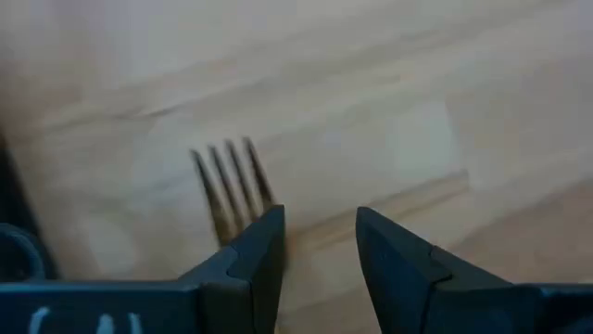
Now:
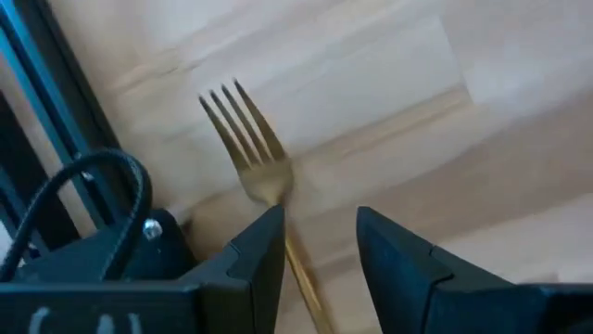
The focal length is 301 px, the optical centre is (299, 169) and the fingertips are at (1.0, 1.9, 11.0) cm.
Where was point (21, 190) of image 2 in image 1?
out of view
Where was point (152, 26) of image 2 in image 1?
[109, 59]
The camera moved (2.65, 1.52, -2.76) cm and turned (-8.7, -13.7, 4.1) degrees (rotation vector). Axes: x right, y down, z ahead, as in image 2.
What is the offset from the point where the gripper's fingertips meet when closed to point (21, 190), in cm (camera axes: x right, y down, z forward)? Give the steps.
Match in image 1: out of view, so can't triangulate
Depth ~ 16.5 cm
Right of the camera ~ -15.4 cm
Down from the camera ~ 1.2 cm
From the fingertips = (right, down, depth) - fingertips = (-15.4, 1.2, 16.5) - (1.0, 1.9, 11.0) = (-16.4, -0.7, 5.5) cm
Would the fingertips close on that exact spot? no
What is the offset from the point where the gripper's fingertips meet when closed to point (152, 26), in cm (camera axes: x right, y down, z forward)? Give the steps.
Match in image 1: (109, 59)
Lens distortion: small
Without the rotation = (109, 59) rotated by (8.7, 13.7, -4.1) degrees = (182, 31)
Disparity in x = 182 - 152 = 30 px
Pixels from centre = 182 - 299 = -117 px
Depth = (focal length * move right - pixels from centre * move ahead) / disparity = (301 * 2.65 - (-117) * (-2.76)) / 30 = (797.65 - 322.92) / 30 = 474.73 / 30 = 15.8 cm
Right of the camera = (x - centre x) * depth / focal length = (152 - 299) * 15.8 / 301 = -7.7 cm
Down from the camera = (y - centre y) * depth / focal length = (26 - 169) * 15.8 / 301 = -7.5 cm
From the fingertips = (right, down, depth) - fingertips = (-7.7, -7.5, 15.8) - (1.0, 1.9, 11.0) = (-8.7, -9.4, 4.8) cm
Would the fingertips close on that exact spot? no
